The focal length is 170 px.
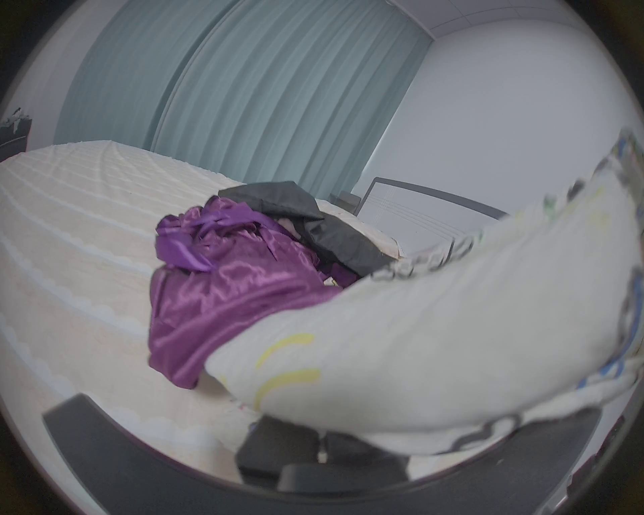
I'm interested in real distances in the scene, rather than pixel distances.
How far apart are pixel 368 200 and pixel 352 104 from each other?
35.32 inches

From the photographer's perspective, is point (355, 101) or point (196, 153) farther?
point (355, 101)

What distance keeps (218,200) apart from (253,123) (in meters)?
1.28

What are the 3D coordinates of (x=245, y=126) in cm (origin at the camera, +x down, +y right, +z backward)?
(-96.7, -56.4, -104.2)

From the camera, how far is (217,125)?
0.97 meters

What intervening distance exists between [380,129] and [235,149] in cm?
128.2

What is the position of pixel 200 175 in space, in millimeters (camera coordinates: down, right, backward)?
(-372, -554, -653)

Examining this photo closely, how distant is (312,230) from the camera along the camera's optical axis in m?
0.30

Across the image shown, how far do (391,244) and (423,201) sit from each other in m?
0.32

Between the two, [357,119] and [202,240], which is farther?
[357,119]

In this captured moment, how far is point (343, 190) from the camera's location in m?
1.62

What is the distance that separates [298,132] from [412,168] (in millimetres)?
892

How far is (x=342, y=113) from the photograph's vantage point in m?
1.21

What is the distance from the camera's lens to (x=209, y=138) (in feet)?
3.27

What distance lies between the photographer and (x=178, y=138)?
0.90m

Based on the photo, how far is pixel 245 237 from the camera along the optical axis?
225 millimetres

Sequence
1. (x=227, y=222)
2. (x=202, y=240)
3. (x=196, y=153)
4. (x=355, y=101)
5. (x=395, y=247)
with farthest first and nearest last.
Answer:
1. (x=355, y=101)
2. (x=196, y=153)
3. (x=395, y=247)
4. (x=227, y=222)
5. (x=202, y=240)

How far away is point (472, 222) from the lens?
585 mm

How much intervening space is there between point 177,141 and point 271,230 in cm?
143.7

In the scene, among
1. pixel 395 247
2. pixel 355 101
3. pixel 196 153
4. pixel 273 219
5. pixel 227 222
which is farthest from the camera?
pixel 355 101

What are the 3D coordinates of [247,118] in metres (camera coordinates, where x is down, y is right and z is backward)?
(-1.028, -0.545, -1.015)

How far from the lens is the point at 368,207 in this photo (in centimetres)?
124.9

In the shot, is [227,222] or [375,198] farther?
[375,198]
